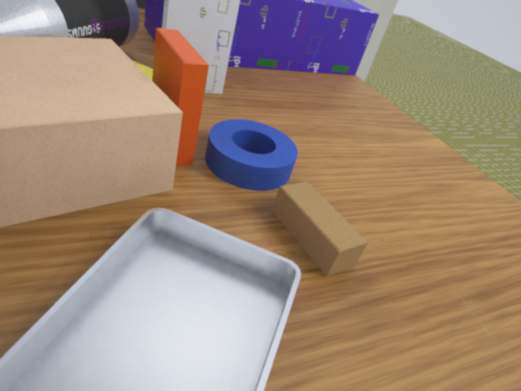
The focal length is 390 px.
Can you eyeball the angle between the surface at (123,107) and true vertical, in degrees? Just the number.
90
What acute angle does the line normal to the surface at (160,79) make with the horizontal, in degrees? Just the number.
0
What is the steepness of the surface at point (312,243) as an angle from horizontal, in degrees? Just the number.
90
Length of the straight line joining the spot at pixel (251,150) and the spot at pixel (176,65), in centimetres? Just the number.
9.0
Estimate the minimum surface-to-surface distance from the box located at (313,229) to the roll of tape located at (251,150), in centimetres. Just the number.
1.9
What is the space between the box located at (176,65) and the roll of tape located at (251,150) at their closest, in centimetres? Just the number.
1.0
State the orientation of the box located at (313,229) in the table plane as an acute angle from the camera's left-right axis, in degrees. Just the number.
58
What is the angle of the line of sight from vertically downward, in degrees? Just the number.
54
